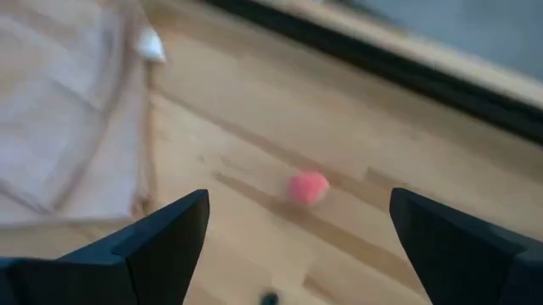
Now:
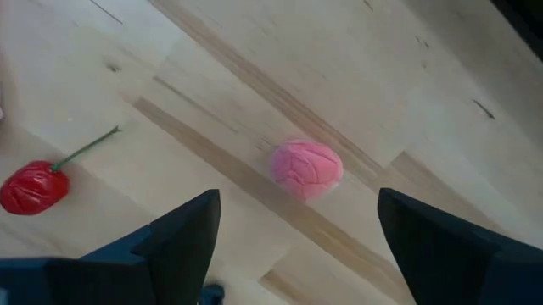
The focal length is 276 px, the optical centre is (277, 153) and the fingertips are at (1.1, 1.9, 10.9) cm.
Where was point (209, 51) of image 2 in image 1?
[247, 141]
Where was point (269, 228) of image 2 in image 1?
[298, 239]
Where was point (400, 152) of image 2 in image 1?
[366, 168]
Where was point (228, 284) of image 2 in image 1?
[279, 290]
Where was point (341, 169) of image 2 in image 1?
[328, 186]
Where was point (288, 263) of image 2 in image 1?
[319, 266]
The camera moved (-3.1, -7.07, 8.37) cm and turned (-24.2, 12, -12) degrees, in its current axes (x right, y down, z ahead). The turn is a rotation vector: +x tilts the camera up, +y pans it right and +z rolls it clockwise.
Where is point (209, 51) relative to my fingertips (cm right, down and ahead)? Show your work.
Same point in image 1: (247, 141)
Lens distortion: small
Corrected for the turn = (247, 141) rotated by (24.2, -12, 12) degrees = (196, -4)
Disparity in y = -4 - 51 = -55 px
Pixels from centre = -4 - 153 = -157 px
Depth = (focal length · move down - pixels from centre · move ahead) / disparity = (276 · (-7.07) - (-157) · 8.37) / (-55) = (-1951.32 - (-1314.09)) / (-55) = -637.23 / (-55) = 11.6 cm
Right of the camera = (x - centre x) · depth / focal length = (209 - 277) · 11.6 / 276 = -2.9 cm
Down from the camera = (y - centre y) · depth / focal length = (51 - 153) · 11.6 / 276 = -4.3 cm
Offset = (right, down, depth) - fingertips = (-2.9, -4.3, 11.6) - (1.1, 1.9, 10.9) = (-4.0, -6.2, 0.7) cm
Would the fingertips close on that exact spot? no
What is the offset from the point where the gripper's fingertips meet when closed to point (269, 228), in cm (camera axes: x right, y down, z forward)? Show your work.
Same point in image 1: (298, 239)
Lens distortion: small
Corrected for the turn = (298, 239) rotated by (24.2, -12, 12) degrees = (234, 117)
Disparity in y = 117 - 228 = -111 px
Pixels from centre = 117 - 153 = -36 px
Depth = (focal length · move down - pixels from centre · move ahead) / disparity = (276 · (-7.07) - (-36) · 8.37) / (-111) = (-1951.32 - (-301.32)) / (-111) = -1650 / (-111) = 14.9 cm
Right of the camera = (x - centre x) · depth / focal length = (269 - 277) · 14.9 / 276 = -0.4 cm
Down from the camera = (y - centre y) · depth / focal length = (228 - 153) · 14.9 / 276 = 4.0 cm
Offset = (right, down, depth) - fingertips = (-0.4, 4.0, 14.9) - (1.1, 1.9, 10.9) = (-1.5, 2.1, 4.0) cm
Would the fingertips close on that exact spot? no
